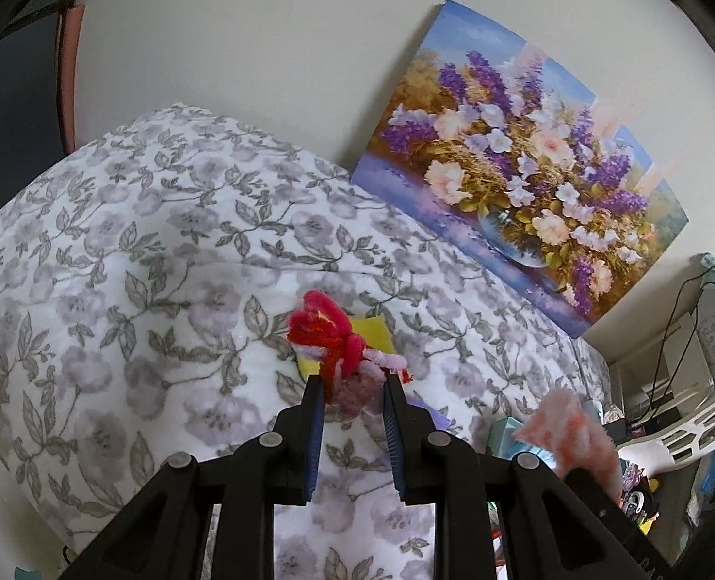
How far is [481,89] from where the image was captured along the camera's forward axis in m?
0.354

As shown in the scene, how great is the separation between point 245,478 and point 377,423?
248 mm

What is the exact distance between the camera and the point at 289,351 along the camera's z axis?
11.67 inches

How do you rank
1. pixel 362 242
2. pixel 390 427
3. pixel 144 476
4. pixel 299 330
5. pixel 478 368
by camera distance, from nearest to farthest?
pixel 390 427
pixel 299 330
pixel 144 476
pixel 478 368
pixel 362 242

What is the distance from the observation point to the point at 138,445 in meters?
0.183

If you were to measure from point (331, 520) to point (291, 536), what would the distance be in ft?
0.133

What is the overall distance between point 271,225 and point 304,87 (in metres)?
0.313

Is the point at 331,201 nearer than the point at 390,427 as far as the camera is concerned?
No

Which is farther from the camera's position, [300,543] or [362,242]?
[362,242]

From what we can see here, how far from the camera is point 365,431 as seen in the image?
0.275 m

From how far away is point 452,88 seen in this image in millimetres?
370

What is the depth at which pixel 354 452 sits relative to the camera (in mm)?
258

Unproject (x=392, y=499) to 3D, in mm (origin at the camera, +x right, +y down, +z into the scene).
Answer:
(36, 206, 240)

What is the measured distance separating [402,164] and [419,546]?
54.0 centimetres

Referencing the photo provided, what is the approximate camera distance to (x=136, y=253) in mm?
284

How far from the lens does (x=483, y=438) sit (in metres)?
0.317

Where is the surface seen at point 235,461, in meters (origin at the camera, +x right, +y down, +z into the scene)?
(-0.032, 0.045, 0.064)

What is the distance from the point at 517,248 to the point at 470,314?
179 mm

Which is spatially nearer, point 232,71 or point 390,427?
point 390,427

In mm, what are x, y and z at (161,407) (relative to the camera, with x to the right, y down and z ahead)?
(-178, 105, 212)

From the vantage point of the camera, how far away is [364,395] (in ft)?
0.380

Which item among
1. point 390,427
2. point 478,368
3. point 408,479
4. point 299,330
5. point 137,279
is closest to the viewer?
point 408,479

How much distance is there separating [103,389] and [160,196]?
0.917 feet
